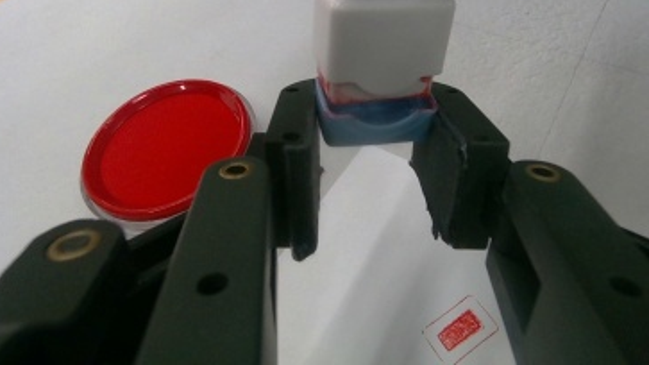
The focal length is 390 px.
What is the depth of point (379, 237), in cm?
15.1
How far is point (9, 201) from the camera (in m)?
0.18
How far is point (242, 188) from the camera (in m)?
0.07
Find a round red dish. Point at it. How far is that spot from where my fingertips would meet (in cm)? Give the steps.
Where the fingertips would meet: at (358, 133), depth ≈ 10.8 cm
Round red dish: at (179, 127), depth ≈ 18.1 cm
Forward = object depth - fingertip depth = 18.1 - 10.8 = 7.3 cm
Right of the fingertips ≈ -8.0 cm
Down from the fingertips ≈ -0.6 cm
Distance = √(forward² + right² + down²) = √(7.3² + (-8.0)² + (-0.6)²) = 10.8 cm
